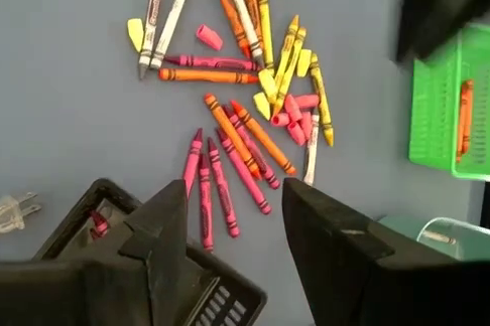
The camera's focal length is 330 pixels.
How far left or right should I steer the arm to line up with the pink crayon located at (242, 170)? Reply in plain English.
Relative to the jaws, the side-to-side position of the pink crayon located at (242, 170) is 2.5 centimetres to the right.

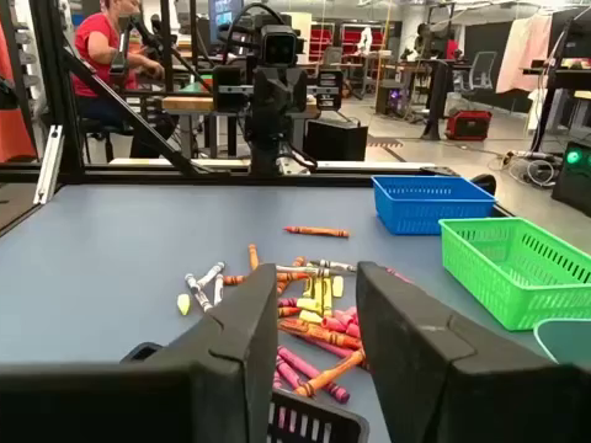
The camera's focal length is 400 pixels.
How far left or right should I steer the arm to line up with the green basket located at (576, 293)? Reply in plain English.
Relative to the jaws, the side-to-side position of the green basket located at (576, 293) is 26.2 centimetres to the right.

